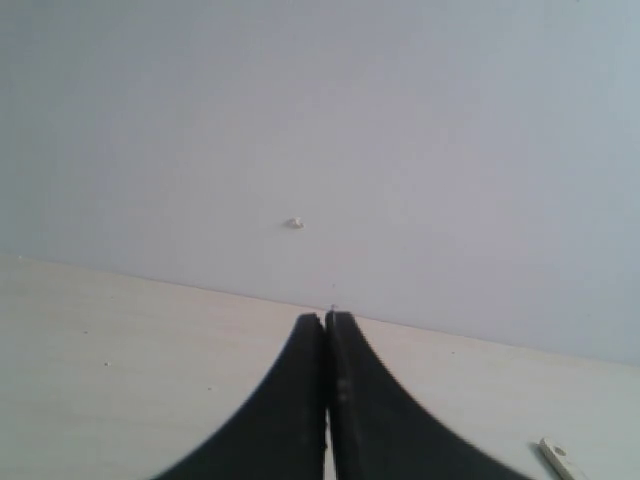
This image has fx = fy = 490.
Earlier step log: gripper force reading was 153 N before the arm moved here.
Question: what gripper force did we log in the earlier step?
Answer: 153 N

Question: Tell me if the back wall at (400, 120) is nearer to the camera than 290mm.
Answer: no

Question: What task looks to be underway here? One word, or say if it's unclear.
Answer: Unclear

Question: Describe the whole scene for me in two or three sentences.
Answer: A dark two-finger gripper points into the frame from the bottom centre, with its fingers together or nearly so. Behind it is a pale, mostly bare surface that meets a plain light-grey wall along a slanted edge. There are a few small specks around, and a thin light-coloured object with a dark edge is partly in view at the lower right.

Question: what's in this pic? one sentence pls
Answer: A dark gripper over a nearly empty pale surface with a plain greyish wall behind it.

